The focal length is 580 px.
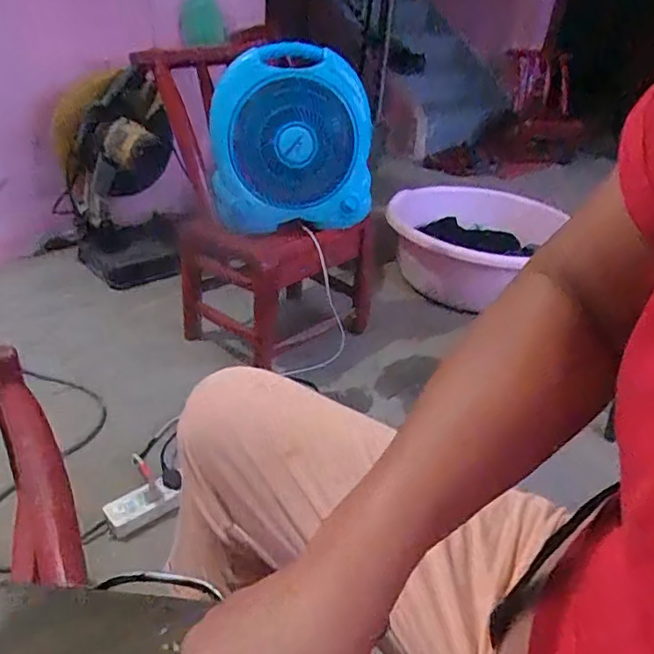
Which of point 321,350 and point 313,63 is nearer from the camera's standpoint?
point 313,63

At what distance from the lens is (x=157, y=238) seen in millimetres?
1628

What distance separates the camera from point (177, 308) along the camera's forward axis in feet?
5.338

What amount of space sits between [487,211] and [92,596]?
187.6cm

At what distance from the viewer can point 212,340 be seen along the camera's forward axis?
146.8 cm

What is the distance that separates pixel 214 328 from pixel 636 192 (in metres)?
1.259

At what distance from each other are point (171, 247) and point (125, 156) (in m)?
0.288

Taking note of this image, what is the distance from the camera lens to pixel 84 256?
1.569 metres

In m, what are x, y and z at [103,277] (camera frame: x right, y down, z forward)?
(-0.610, -0.135, 1.574)

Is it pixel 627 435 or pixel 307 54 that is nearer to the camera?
pixel 627 435

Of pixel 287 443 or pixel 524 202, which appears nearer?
pixel 287 443

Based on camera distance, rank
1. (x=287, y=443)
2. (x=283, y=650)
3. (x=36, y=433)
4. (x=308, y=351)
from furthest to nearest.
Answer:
(x=308, y=351)
(x=36, y=433)
(x=287, y=443)
(x=283, y=650)

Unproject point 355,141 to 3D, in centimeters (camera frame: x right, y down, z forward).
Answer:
(6.7, -43.5, 135.7)

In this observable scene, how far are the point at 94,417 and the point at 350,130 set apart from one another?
840 mm

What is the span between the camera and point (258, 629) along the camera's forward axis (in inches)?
10.33

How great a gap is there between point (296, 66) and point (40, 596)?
1043mm

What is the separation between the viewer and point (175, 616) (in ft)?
1.367

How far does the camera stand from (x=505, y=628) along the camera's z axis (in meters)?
0.365

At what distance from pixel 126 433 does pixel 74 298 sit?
555mm

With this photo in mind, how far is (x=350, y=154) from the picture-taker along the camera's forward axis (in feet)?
4.440

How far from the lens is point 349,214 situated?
53.33 inches

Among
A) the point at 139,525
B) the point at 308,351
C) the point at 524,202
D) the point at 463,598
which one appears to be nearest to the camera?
the point at 463,598

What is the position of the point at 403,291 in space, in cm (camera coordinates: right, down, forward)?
(22.7, -10.6, 172.6)
